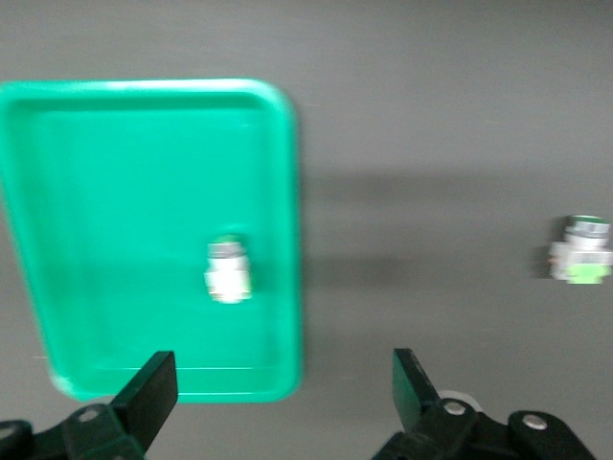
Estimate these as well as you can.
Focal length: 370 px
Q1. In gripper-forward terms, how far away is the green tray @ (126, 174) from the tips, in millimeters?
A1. 203 millimeters.

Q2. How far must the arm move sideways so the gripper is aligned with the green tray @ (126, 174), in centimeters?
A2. 16.7 centimeters to the left.

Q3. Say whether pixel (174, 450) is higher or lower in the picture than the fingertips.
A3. Lower.

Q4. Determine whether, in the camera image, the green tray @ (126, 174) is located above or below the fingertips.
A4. Above.

